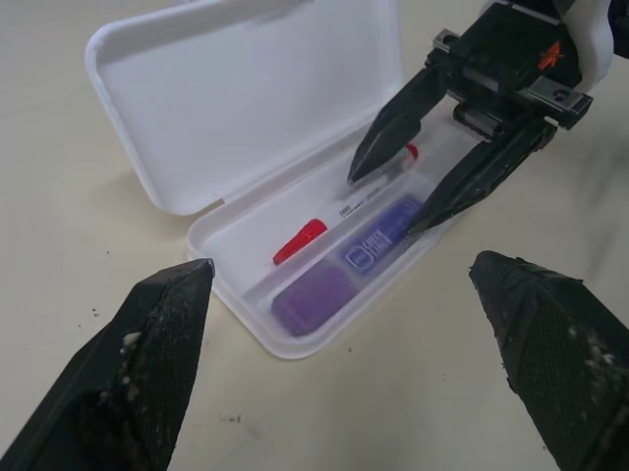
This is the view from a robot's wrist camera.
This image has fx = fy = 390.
what is distance of the red marker to the camera
I need it in centimeters. Round it. Not visible? Then just say 'n/a'.
20 centimeters.
What's the depth to the spot at (512,348) (centimeters)? Round it.
8 centimeters.
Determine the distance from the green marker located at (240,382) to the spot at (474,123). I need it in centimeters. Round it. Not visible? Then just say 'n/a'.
n/a
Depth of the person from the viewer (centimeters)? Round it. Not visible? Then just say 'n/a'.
n/a
